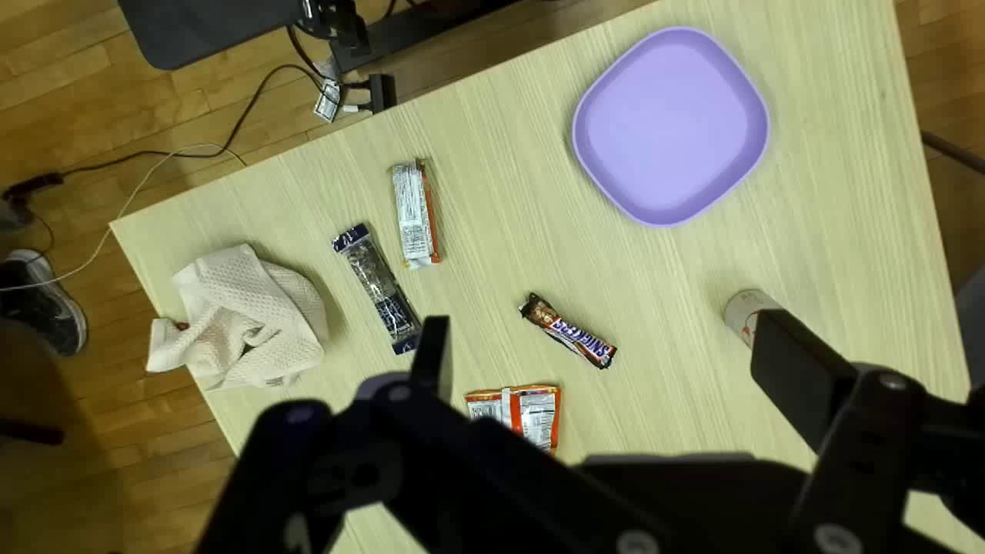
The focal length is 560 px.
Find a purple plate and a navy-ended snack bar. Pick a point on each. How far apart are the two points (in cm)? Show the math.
Purple plate: pixel (672, 118), depth ≈ 61.3 cm
Navy-ended snack bar: pixel (354, 245), depth ≈ 65.9 cm
Difference in the image plane ≈ 38.2 cm
Depth difference = 65.9 − 61.3 = 4.6 cm
Total distance = √(difference in the image plane² + depth difference²) = √(38.2² + 4.6²) = 38.5 cm
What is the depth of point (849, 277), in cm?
65.1
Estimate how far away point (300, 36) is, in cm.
128.2
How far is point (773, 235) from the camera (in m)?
0.643
